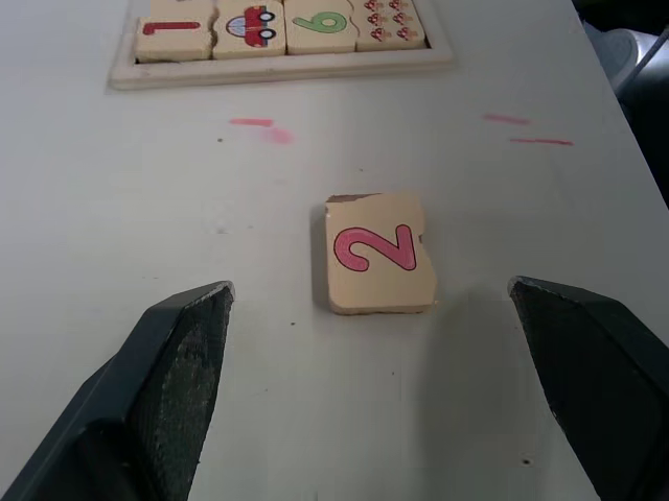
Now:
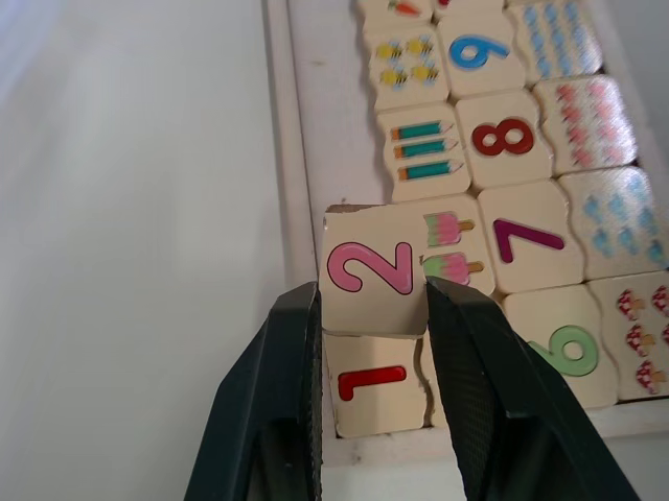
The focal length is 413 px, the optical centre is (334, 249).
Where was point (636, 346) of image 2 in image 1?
[373, 21]
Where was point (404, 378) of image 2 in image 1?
[197, 27]
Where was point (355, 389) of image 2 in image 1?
[157, 30]
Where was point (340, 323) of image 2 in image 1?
out of view
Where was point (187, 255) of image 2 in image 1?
out of view
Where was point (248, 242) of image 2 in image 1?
out of view
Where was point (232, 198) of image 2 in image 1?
out of view
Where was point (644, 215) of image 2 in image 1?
out of view
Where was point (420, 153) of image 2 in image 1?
out of view
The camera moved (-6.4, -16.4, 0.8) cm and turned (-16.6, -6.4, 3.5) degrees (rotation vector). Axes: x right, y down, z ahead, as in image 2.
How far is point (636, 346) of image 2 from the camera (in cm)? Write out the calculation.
In image 1: (373, 21)
Lens distortion: small
With the camera's turn undone = (373, 21) rotated by (16.6, 6.4, -3.5) degrees = (414, -182)
Parallax in y = -182 - 346 = -528 px
Pixels from centre = -182 - 249 = -431 px
Depth = (focal length * move down - pixels from centre * move ahead) / parallax = (413 * (-16.4) - (-431) * 0.8) / (-528) = (-6773.2 - (-344.8)) / (-528) = -6428.4 / (-528) = 12.2 cm
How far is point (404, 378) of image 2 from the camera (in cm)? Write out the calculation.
In image 1: (197, 27)
Lens distortion: small
With the camera's turn undone = (197, 27) rotated by (16.6, 6.4, -3.5) degrees = (202, -138)
Parallax in y = -138 - 378 = -516 px
Pixels from centre = -138 - 249 = -387 px
Depth = (focal length * move down - pixels from centre * move ahead) / parallax = (413 * (-16.4) - (-387) * 0.8) / (-516) = (-6773.2 - (-309.6)) / (-516) = -6463.6 / (-516) = 12.5 cm
